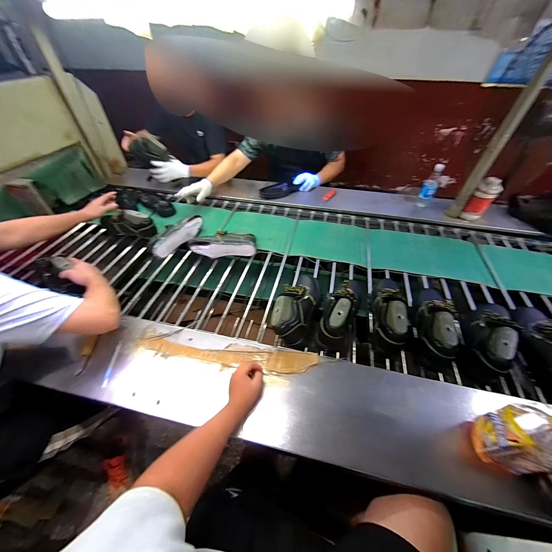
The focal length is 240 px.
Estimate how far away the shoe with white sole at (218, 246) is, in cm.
100.3
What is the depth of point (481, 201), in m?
1.039
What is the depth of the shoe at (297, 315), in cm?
78.2
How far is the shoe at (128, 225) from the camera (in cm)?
106.7
